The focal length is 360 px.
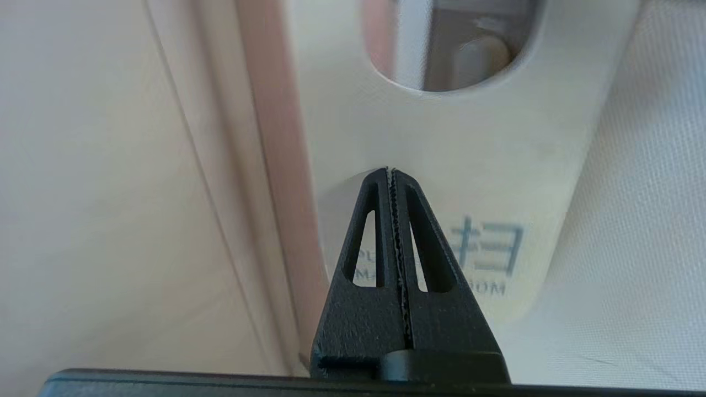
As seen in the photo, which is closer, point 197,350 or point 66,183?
point 66,183

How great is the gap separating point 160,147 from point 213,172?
86 mm

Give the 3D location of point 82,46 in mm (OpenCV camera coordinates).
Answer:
(-261, -148, 337)

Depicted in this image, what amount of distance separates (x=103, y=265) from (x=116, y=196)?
0.337ft

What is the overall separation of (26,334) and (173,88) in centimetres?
35.4

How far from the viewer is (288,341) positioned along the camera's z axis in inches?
36.60

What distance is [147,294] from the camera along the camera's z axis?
20.55 inches

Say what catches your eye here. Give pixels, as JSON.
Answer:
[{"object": "door handle", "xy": [479, 54]}]

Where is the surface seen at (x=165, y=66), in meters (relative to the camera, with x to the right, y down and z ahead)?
(-0.212, -0.149, 0.394)

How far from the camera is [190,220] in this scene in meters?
0.509

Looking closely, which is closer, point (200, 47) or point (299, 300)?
point (200, 47)

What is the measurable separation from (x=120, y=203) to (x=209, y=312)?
275 millimetres

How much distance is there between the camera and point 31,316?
42.8 cm

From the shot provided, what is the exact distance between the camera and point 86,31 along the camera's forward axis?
334 millimetres

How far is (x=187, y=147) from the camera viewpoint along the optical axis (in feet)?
1.487

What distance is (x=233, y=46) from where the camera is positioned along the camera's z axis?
49.8cm

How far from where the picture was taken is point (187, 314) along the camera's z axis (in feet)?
1.942

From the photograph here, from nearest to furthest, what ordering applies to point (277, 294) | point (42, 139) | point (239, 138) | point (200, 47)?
point (42, 139) → point (200, 47) → point (239, 138) → point (277, 294)
